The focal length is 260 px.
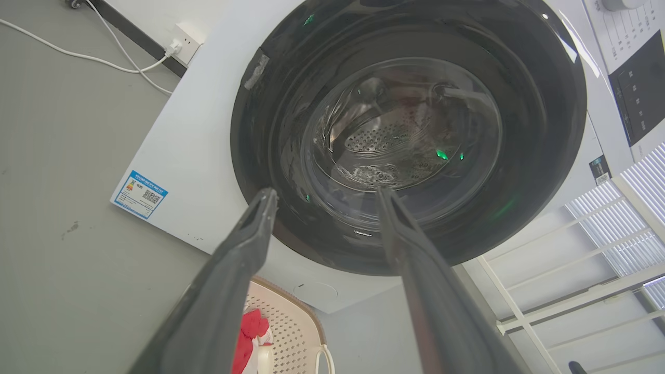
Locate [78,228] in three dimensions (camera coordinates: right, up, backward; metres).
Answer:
(-0.474, -0.093, -0.460)

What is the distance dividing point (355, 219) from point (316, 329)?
257 mm

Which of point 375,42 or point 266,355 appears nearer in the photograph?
point 375,42

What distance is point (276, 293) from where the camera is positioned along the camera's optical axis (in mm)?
519

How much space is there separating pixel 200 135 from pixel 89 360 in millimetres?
391

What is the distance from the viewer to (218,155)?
420mm

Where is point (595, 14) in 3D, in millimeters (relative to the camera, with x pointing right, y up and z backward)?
(348, 218, -307)

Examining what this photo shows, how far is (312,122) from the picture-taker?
0.389 meters

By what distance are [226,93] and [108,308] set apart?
16.71 inches

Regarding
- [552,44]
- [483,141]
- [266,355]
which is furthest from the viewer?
[266,355]

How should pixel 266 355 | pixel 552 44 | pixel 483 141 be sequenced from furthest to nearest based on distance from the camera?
pixel 266 355, pixel 483 141, pixel 552 44

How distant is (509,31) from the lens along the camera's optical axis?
0.926 feet

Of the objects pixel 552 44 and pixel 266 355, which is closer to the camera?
pixel 552 44

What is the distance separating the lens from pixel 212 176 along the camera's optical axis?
1.464 ft

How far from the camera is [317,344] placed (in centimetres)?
52.5

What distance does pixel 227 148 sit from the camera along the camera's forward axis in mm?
411

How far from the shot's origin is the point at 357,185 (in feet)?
1.650

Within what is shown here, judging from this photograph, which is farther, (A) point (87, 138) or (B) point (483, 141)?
(A) point (87, 138)

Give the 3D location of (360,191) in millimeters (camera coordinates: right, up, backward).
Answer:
(60, -23, -508)

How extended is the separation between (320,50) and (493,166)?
1.039 feet

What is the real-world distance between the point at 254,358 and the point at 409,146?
0.521m

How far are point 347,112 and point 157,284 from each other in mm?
499

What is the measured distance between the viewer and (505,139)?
37.1 centimetres
